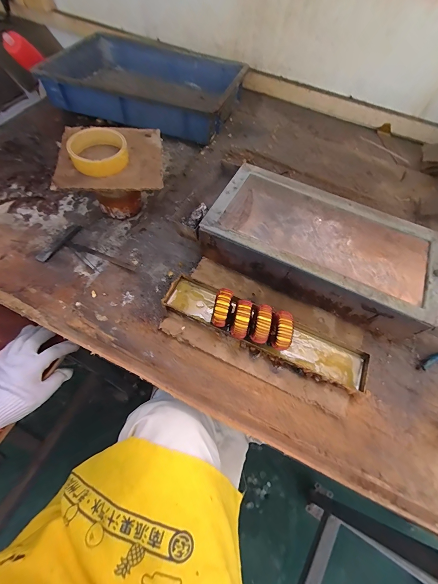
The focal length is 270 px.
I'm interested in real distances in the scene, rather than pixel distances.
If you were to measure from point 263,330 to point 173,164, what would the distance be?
0.47m

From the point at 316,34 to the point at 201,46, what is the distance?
31.5cm

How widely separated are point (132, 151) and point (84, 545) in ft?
1.86

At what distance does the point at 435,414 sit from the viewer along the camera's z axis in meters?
0.36

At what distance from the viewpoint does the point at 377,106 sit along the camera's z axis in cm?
68.4

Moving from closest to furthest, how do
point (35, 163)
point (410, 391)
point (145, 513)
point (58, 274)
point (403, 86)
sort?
point (145, 513) < point (410, 391) < point (58, 274) < point (35, 163) < point (403, 86)

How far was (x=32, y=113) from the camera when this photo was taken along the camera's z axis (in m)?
0.63

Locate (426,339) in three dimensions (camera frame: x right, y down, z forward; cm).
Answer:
(32.5, 7.4, 41.7)

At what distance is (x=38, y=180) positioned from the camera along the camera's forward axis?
56.0 centimetres

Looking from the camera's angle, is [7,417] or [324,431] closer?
[324,431]

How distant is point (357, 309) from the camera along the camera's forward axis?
372 mm

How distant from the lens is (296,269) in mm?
358

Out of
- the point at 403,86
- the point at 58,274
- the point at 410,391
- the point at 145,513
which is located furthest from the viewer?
the point at 403,86

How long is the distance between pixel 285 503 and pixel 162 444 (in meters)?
0.86

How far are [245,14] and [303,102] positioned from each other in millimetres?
244

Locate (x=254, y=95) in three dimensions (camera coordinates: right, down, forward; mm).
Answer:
(101, -559, 760)

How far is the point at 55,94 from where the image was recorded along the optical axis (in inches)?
24.15

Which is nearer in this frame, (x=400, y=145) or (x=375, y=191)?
(x=375, y=191)

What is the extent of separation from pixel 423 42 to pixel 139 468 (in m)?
0.97

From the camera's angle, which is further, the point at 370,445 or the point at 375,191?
the point at 375,191

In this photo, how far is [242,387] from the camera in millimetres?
362

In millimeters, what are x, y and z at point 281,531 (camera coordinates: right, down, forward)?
(217, 827, 919)

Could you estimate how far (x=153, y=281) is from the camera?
435mm
